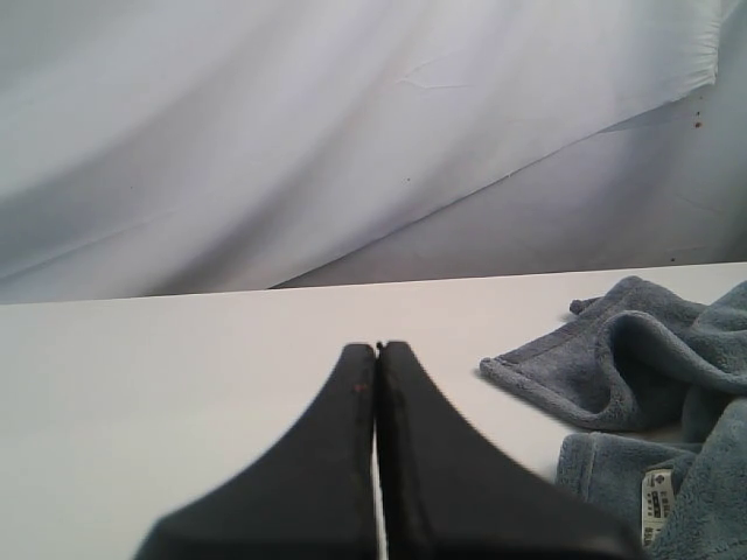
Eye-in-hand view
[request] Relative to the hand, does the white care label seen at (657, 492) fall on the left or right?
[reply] Right
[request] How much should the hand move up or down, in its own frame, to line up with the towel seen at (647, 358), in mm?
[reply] Down: 104 millimeters
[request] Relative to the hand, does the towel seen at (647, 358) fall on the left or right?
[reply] Right
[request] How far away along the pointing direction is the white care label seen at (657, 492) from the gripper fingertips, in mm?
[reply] Roughly 99 millimeters
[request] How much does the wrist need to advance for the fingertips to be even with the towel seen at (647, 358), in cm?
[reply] Roughly 19.5 centimeters
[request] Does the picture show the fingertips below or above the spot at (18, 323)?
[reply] Below
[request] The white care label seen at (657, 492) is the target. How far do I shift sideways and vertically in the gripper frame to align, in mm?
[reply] Right: 123 millimeters; down: 114 millimeters
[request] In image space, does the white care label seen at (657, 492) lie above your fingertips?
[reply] No
